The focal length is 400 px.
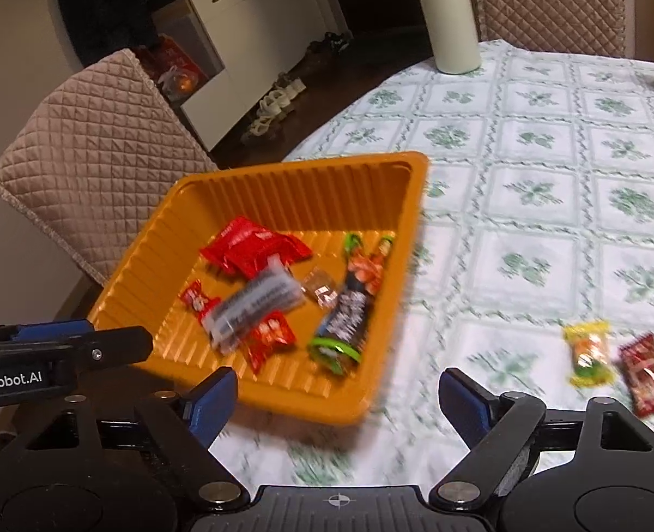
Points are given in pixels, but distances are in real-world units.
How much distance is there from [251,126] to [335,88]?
577 mm

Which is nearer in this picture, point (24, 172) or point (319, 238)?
point (319, 238)

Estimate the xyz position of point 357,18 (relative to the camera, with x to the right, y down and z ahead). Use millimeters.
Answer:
(225, -1960, 2806)

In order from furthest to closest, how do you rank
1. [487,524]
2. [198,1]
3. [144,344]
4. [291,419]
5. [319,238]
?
[198,1] → [319,238] → [291,419] → [144,344] → [487,524]

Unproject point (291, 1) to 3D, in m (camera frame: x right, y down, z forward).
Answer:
(-0.258, -1.824, 2.382)

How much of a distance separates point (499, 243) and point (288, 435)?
218 millimetres

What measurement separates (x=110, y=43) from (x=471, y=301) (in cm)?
206.6

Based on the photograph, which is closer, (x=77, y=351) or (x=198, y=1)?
(x=77, y=351)

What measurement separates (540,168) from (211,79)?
6.771ft

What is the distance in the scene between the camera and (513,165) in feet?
1.176

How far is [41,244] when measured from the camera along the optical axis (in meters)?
1.652

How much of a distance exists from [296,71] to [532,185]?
100.06 inches

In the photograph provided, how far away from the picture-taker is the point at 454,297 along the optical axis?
11.45 inches

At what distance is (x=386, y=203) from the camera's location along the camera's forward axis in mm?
337

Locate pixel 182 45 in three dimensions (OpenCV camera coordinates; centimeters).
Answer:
(-80.5, -122.1, 191.7)

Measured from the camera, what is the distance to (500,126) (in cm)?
40.3

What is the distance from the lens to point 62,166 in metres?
0.674

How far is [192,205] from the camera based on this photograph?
0.419 meters

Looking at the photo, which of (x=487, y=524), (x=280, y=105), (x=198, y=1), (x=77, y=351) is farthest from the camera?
(x=280, y=105)

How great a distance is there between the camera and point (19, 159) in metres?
0.601

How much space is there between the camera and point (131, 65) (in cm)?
75.1

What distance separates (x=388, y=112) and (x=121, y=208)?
618mm

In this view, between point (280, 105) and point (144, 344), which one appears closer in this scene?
point (144, 344)
